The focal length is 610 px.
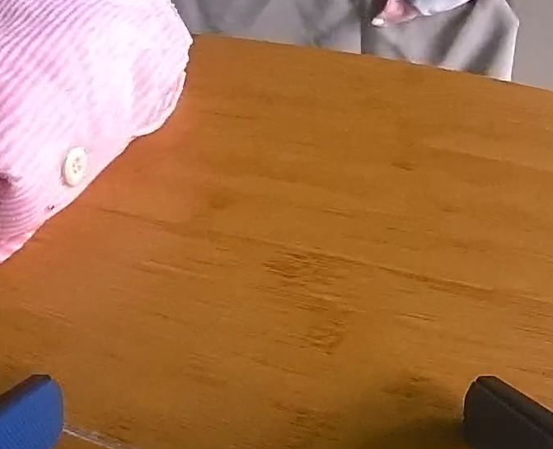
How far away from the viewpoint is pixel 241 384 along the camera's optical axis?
16.4 cm

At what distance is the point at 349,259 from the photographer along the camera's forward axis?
0.21 meters

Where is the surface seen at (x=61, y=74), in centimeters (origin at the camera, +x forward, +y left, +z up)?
(19.0, 7.0, 4.9)

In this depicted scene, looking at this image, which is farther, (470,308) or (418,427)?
(470,308)

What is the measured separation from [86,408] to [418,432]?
0.287ft

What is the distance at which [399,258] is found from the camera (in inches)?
8.11

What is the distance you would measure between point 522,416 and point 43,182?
145 millimetres

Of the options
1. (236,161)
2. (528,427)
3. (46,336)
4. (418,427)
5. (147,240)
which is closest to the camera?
(528,427)

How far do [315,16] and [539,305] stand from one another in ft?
2.40

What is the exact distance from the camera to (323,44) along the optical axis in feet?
2.80

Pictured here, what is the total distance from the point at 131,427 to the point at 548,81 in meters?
0.77

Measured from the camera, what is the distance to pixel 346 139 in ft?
0.88

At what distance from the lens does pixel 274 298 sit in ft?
0.62

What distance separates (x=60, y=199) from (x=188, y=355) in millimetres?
67

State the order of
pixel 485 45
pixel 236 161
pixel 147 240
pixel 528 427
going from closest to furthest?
pixel 528 427, pixel 147 240, pixel 236 161, pixel 485 45

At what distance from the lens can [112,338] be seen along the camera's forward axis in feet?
0.58

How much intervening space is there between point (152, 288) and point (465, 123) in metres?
0.17

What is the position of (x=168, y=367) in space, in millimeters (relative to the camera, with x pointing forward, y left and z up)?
(168, 30, -40)

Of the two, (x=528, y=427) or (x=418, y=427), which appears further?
(x=418, y=427)

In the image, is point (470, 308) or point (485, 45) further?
point (485, 45)

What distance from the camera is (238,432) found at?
151 millimetres

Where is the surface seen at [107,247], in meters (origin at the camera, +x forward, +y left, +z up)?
(0.208, 0.058, -0.008)

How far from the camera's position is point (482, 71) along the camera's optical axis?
773 millimetres
